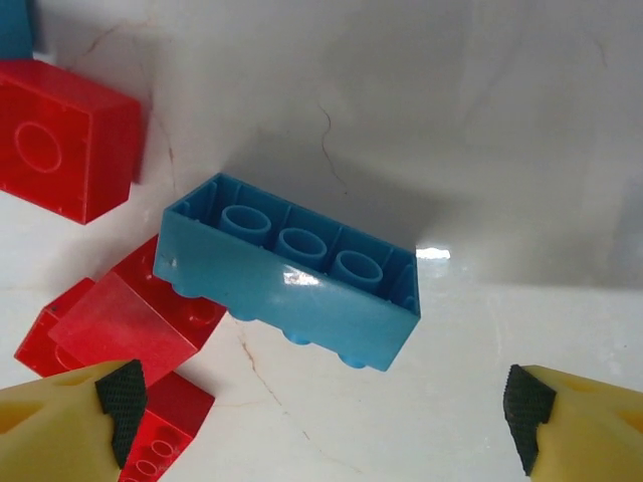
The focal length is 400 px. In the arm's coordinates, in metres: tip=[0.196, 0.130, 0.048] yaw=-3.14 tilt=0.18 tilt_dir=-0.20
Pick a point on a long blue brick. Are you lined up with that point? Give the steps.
Long blue brick: at (291, 271)
Spot straight below the gripper: (330, 361)
Error right in the picture ≈ -0.009 m
Error up in the picture ≈ 0.026 m
Picture right, in the arm's axes = (cos(yaw), sin(yaw)) = (cos(-3.14), sin(-3.14)) = (-1.000, -0.002)
Picture up, in the arm's axes = (-sin(yaw), cos(yaw)) = (0.002, -1.000)
Move = error right * picture right + error up * picture up = -0.009 * (-1.000, -0.002) + 0.026 * (0.002, -1.000) = (0.009, -0.026) m
Goal = tip + move = (0.196, 0.130) + (0.009, -0.026) = (0.205, 0.104) m
Length of the move = sqrt(0.009^2 + (-0.026)^2) = 0.028 m
Lined up (within 0.02 m)? 0.028 >= 0.02, so no
